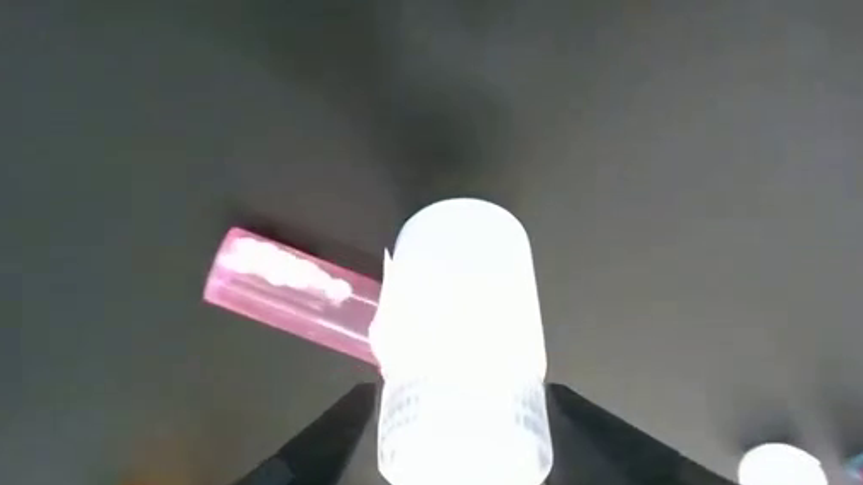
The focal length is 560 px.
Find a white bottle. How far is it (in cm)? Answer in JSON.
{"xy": [460, 350], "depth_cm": 10.2}
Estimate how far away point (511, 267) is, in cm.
11.8
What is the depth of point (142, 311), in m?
0.192
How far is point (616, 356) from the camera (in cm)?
19.1
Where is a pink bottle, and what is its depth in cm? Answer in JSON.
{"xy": [293, 291], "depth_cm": 15.5}
